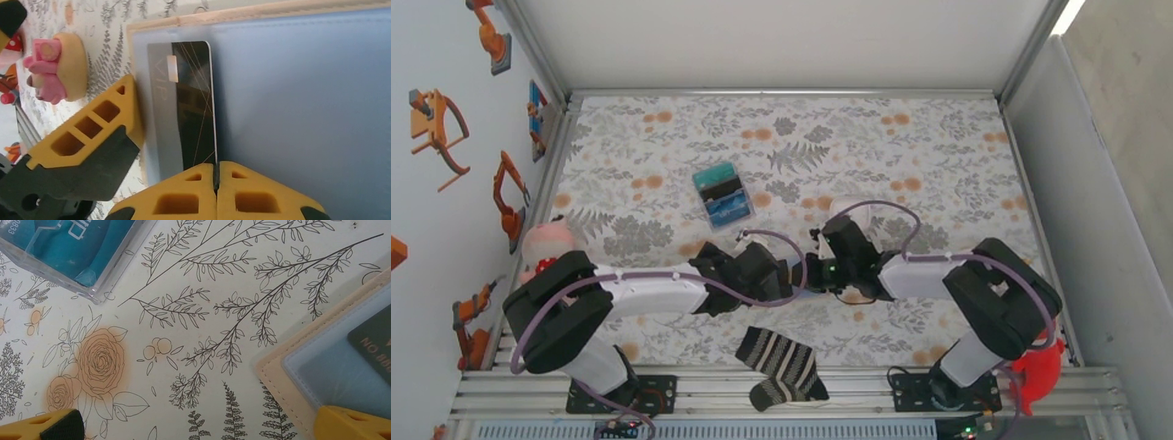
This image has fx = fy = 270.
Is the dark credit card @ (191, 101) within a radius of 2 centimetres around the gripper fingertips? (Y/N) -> N.
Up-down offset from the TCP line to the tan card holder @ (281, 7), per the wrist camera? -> It's 5.5 centimetres up.
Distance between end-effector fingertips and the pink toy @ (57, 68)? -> 18.2 centimetres away.
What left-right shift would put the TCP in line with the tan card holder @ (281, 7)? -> Best guess: 2.2 centimetres right.
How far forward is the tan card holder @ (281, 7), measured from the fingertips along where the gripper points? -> Still 2.2 centimetres.
